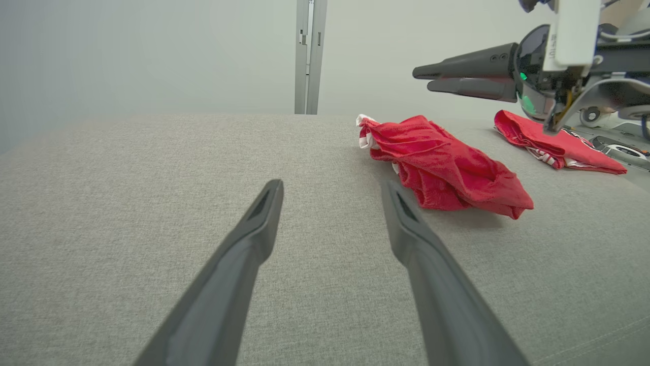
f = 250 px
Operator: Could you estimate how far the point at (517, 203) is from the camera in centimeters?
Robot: 25.7 centimeters
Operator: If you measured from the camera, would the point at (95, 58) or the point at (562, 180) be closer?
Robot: the point at (562, 180)
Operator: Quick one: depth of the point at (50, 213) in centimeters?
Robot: 23.2 centimeters
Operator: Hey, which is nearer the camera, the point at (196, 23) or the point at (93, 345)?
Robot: the point at (93, 345)
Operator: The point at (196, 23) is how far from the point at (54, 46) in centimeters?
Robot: 38.0 centimeters
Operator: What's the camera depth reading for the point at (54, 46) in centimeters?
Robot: 60.1 centimeters
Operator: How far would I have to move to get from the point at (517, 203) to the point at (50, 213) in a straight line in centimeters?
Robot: 48.0 centimeters
